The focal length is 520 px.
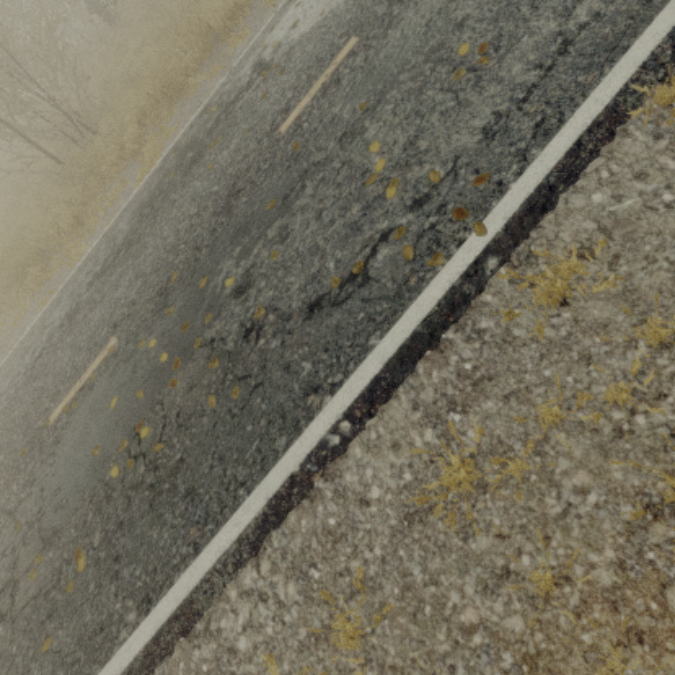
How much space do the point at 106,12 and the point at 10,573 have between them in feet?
65.2

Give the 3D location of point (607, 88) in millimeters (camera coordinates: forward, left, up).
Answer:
(3802, -1986, 1848)

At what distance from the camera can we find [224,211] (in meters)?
6.52

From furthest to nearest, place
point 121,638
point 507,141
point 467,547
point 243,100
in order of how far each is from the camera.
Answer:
point 243,100, point 121,638, point 507,141, point 467,547

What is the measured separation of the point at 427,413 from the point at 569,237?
158 centimetres

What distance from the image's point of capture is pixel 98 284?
27.1 feet

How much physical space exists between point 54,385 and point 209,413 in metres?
3.80

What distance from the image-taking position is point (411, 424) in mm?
3823

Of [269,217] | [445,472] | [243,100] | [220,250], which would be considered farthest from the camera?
[243,100]

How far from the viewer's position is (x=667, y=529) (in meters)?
2.71

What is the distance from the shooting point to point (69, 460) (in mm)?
6241

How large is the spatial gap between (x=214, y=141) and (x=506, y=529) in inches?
271

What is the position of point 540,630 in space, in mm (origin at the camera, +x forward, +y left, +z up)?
(2871, -1042, -1499)

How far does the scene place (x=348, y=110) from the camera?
5.71 metres

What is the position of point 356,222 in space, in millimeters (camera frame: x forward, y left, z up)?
(4850, -168, 1096)

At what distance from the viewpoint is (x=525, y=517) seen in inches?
123

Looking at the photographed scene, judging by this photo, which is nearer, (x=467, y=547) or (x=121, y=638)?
(x=467, y=547)

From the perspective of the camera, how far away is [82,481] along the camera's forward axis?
587 cm

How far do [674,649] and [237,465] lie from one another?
3.12 m

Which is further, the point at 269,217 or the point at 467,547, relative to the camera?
the point at 269,217

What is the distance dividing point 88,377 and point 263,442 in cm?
363

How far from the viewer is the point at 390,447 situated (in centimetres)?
385

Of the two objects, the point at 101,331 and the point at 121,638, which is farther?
the point at 101,331
